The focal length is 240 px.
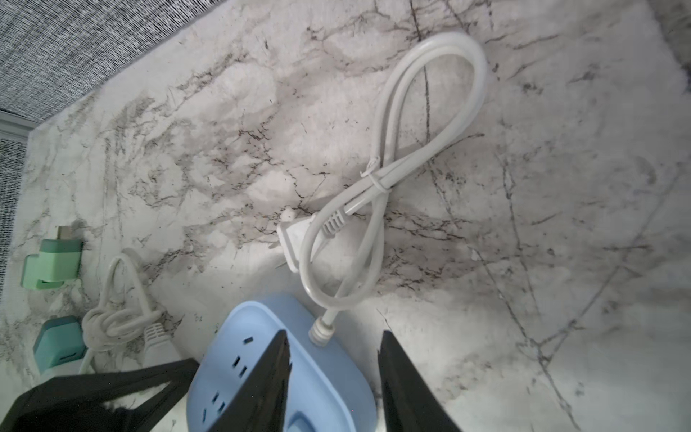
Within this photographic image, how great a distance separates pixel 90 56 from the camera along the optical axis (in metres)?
0.32

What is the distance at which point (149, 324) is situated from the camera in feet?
0.73

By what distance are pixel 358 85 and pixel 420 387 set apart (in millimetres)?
153

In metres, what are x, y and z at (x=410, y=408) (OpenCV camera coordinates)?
(0.019, 0.046, 0.060)

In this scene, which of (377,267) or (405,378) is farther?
(377,267)

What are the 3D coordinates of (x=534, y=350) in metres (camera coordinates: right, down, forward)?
(0.085, 0.056, 0.103)

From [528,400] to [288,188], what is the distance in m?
0.16

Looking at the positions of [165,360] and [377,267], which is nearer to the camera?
[377,267]

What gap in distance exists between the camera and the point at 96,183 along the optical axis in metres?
0.32

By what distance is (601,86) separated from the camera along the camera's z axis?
105 mm

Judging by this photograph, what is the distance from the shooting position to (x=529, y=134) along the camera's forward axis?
0.373 feet

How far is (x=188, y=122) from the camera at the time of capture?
239 millimetres

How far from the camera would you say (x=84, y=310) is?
0.29 meters

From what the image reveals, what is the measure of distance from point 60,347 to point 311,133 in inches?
13.58

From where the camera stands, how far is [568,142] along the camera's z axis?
10.7cm

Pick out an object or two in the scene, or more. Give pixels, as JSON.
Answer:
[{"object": "blue power strip", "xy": [253, 325]}]

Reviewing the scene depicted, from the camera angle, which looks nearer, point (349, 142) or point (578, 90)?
point (578, 90)

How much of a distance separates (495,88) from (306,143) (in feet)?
0.38
